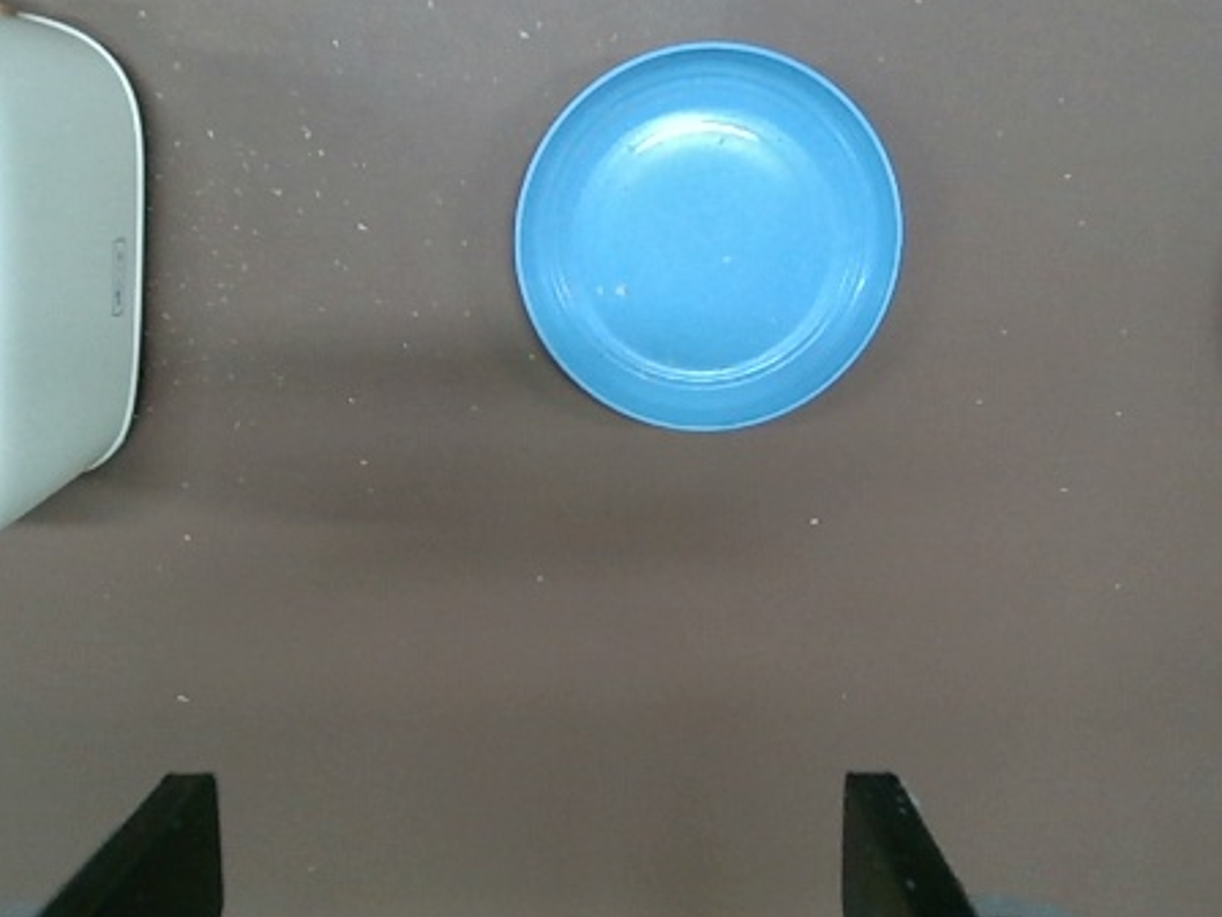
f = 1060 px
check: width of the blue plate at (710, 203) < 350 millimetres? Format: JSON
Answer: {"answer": true}
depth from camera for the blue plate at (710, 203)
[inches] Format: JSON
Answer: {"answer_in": 21.7}
